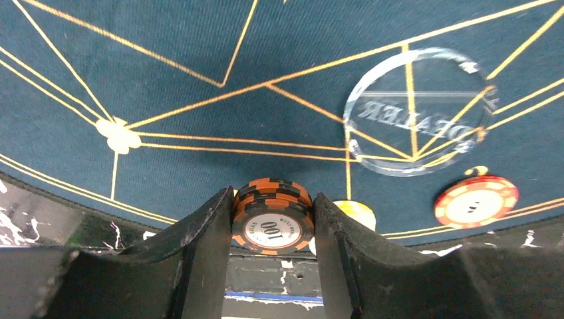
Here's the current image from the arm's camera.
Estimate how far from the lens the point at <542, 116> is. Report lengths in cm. Somewhere near 13.1 centimeters.
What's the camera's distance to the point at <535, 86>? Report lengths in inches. Depth: 4.8 inches.
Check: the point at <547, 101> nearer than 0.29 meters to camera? yes
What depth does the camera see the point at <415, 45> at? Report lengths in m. 0.115 meters, roughly.
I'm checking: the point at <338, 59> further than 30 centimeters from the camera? no
